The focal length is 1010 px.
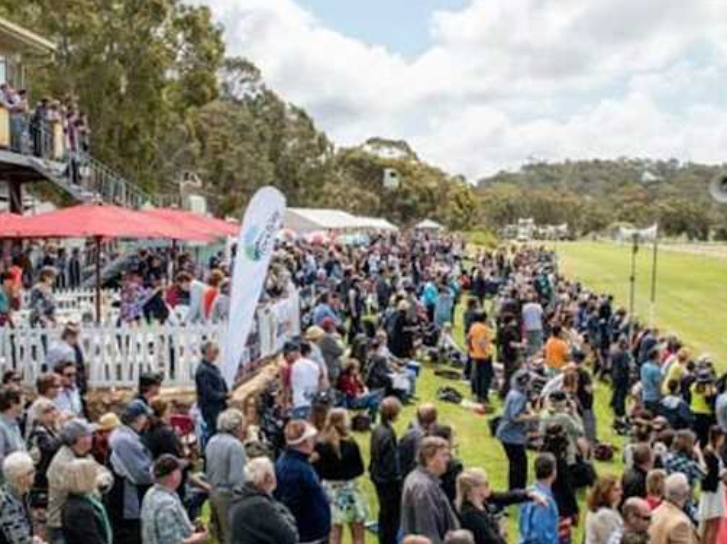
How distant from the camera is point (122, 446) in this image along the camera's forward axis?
315 inches

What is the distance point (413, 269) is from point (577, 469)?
79.5 feet

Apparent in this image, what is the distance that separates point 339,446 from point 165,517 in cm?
209

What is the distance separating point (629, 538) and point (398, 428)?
10.6 m

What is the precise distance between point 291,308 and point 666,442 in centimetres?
1023

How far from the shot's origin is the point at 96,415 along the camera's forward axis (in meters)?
13.2

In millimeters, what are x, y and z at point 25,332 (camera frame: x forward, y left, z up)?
(13758, 4523, -813)

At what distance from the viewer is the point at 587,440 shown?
12.4 meters

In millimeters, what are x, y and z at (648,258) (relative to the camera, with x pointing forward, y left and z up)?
(71911, -20540, 990)

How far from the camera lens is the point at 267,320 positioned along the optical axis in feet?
56.7

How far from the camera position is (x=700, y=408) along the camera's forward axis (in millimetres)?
12689

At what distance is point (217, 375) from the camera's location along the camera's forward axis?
1137 cm

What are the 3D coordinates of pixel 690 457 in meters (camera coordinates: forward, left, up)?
(9.65, -3.19, -1.82)

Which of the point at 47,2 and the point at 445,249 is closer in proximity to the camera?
the point at 47,2

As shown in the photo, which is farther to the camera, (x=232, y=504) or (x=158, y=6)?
(x=158, y=6)

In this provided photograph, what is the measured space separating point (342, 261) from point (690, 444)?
25211 mm

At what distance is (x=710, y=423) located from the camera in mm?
12584

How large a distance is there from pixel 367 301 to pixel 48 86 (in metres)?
19.2

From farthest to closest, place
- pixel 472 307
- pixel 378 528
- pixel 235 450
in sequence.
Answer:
pixel 472 307 → pixel 378 528 → pixel 235 450

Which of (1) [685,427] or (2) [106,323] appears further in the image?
(2) [106,323]

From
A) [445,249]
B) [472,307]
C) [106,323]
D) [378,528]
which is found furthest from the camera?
[445,249]

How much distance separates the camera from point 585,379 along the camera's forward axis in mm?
13409

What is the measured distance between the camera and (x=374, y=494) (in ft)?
40.9
